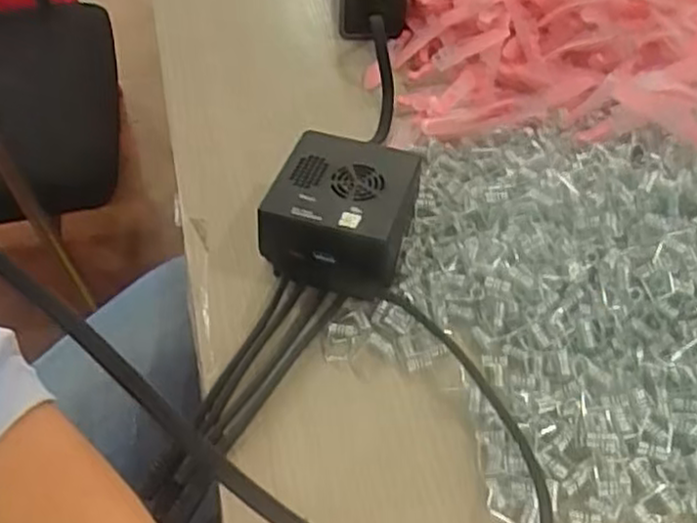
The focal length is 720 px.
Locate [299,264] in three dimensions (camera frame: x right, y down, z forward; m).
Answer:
(-0.027, 0.002, 0.400)

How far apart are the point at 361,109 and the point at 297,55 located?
82mm

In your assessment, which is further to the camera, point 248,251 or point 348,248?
point 248,251

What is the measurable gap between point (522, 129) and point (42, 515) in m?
0.36

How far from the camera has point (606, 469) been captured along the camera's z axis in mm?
326

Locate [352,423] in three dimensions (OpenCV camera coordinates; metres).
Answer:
(0.002, 0.079, 0.351)

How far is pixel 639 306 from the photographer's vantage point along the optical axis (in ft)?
1.23

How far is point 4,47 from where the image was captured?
1.30 m

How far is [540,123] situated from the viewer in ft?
1.58

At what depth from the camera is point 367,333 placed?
0.38 m

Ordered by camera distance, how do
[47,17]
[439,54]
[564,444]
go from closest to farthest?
[564,444]
[439,54]
[47,17]

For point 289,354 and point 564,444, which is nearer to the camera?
point 564,444

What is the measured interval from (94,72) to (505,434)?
116.6cm

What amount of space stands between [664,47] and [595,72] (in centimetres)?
4.6

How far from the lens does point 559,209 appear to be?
1.330ft

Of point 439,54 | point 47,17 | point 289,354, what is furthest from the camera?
point 47,17

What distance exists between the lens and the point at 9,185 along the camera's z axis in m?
0.91

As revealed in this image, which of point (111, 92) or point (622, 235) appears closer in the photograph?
point (622, 235)

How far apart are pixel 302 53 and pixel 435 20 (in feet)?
0.35

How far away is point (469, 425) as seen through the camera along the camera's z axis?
347 mm

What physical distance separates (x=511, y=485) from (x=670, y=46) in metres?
0.32

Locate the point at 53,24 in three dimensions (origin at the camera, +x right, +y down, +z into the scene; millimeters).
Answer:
(-522, -418, 1282)

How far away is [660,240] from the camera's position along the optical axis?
386mm
